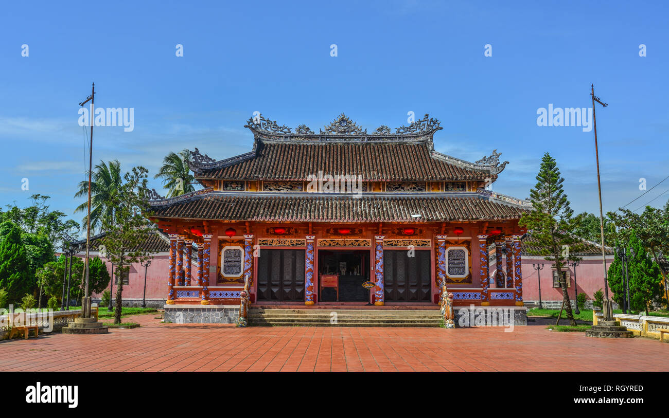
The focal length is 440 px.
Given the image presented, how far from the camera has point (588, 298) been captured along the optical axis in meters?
30.4

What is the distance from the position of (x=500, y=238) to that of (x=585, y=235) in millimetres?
19945

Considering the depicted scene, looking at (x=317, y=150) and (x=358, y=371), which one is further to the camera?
(x=317, y=150)

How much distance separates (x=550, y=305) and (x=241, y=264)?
22.3 m

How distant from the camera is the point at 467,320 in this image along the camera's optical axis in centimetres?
1753

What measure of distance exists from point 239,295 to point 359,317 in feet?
16.8

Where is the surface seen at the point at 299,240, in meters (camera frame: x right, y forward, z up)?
(-1.58, 19.83, -1.40)

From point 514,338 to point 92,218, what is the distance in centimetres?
3662

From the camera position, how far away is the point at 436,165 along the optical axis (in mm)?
21344

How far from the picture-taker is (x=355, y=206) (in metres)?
19.7

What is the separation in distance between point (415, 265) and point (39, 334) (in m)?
14.1

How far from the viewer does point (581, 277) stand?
1217 inches

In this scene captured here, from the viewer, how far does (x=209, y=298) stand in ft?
60.0

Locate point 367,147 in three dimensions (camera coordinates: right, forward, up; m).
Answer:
(1.73, 23.48, 3.27)

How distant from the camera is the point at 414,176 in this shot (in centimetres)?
2047

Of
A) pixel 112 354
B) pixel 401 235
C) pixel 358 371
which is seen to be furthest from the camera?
pixel 401 235

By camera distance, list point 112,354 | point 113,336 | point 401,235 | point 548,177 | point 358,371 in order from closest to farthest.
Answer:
point 358,371
point 112,354
point 113,336
point 548,177
point 401,235

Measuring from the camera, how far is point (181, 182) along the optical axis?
3534 cm

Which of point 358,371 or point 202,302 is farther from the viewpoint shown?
point 202,302

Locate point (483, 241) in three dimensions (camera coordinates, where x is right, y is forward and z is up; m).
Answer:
(6.49, 19.33, -1.43)

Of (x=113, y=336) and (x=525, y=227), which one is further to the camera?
(x=525, y=227)

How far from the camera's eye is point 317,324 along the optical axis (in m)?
16.8

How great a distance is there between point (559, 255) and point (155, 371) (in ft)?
53.3
